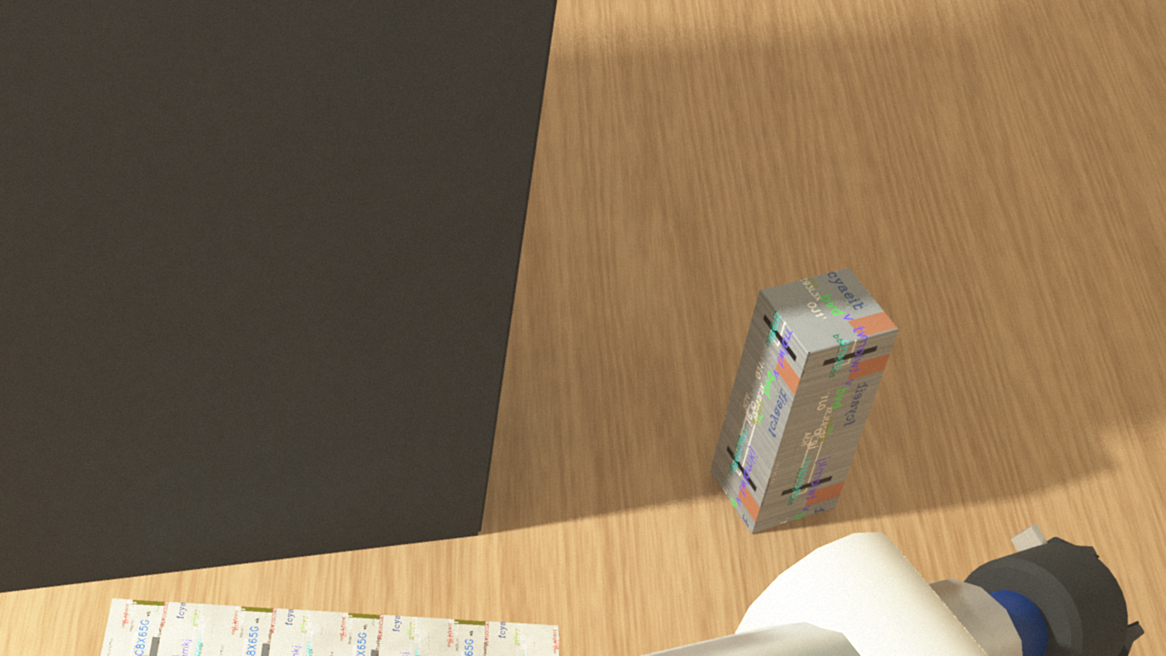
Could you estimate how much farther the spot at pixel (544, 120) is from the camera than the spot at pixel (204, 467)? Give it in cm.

46.8 cm.

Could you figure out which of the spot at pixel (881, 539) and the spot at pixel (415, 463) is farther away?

The spot at pixel (415, 463).

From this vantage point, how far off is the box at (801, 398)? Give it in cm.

120.9 cm.

